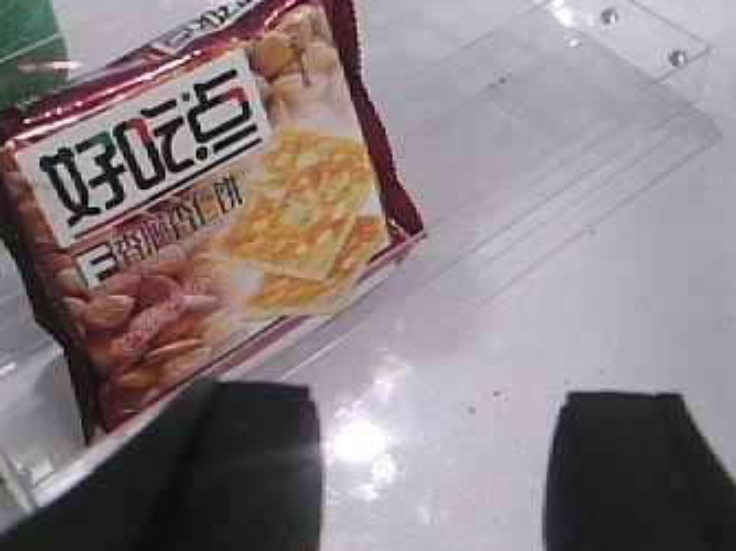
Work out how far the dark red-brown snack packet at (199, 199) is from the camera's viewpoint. 36.2 cm.
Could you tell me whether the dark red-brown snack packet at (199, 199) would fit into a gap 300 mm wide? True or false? True.
